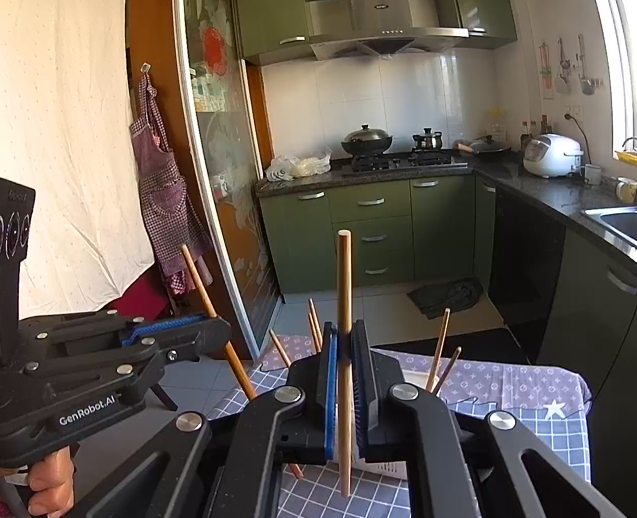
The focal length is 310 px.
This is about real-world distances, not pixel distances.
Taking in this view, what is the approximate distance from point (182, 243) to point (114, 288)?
376mm

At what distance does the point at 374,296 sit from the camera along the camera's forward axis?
2.034 metres

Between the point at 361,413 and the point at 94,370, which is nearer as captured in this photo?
the point at 361,413

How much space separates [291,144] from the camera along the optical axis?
7.075ft

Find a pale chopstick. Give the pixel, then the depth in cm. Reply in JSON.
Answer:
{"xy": [344, 288], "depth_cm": 11.9}

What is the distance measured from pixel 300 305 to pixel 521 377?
173.1cm

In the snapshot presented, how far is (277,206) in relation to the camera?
181.7 centimetres

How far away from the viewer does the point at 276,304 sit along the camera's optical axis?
80.80 inches

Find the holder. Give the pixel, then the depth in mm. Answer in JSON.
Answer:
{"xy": [388, 468], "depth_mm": 318}

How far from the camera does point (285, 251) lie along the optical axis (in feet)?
6.402

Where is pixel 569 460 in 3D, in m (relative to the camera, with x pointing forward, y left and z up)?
(0.253, -0.334, -0.278)

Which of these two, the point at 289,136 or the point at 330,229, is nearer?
the point at 330,229

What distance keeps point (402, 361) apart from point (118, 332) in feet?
1.586

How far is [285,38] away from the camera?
5.024 feet

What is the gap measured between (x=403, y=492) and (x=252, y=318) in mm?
1364

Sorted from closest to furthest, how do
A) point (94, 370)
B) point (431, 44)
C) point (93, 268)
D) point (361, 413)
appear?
point (361, 413) < point (94, 370) < point (93, 268) < point (431, 44)

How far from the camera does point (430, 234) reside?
1.811 metres

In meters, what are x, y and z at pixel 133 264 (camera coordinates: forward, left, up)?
(1.120, 0.753, -0.024)

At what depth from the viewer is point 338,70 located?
6.279ft
